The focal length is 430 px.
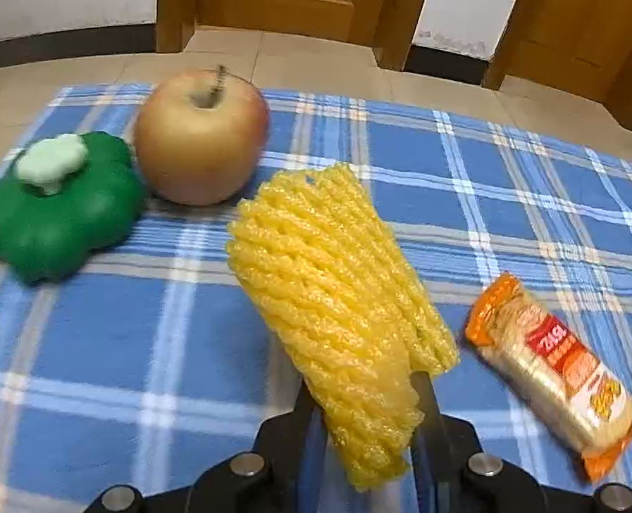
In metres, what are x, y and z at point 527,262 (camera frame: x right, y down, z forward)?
(0.118, 0.003, 0.223)

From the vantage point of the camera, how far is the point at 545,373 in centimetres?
15.5

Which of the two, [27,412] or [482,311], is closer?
[27,412]

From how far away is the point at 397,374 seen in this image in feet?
0.336

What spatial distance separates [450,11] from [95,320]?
5.461 ft

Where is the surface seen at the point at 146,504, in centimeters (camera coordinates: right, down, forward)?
(-3.5, 4.8, 7.1)

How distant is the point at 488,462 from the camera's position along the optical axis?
7.1 centimetres

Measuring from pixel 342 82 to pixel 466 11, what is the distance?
22.33 inches

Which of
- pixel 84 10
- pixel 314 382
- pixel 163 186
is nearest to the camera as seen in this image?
pixel 314 382

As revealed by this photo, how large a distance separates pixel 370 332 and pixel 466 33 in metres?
1.728

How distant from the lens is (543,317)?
0.571 ft

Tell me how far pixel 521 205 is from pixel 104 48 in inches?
68.52

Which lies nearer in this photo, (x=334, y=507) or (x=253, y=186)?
(x=334, y=507)

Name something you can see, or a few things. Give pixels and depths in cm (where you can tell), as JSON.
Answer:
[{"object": "yellow foam net", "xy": [339, 299]}, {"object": "apple", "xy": [199, 145], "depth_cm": 18.3}]

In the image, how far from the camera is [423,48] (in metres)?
1.527

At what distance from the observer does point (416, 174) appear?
0.259m

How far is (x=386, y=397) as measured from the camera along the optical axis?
0.318 ft

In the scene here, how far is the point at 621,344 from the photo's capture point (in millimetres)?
192
